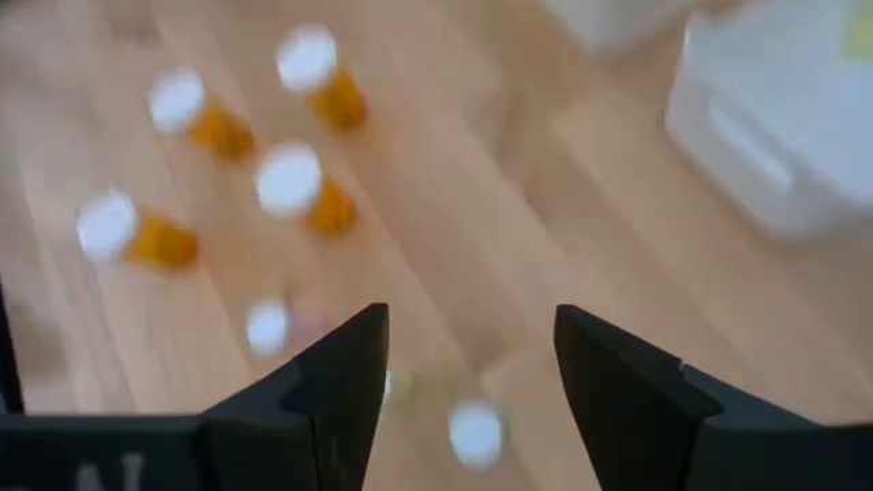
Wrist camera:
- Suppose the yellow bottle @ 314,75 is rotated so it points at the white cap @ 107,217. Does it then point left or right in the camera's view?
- left
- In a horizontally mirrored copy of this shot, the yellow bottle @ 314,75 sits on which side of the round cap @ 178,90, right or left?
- left
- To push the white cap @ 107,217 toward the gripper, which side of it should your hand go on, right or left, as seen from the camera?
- left
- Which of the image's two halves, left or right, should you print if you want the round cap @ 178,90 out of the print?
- right
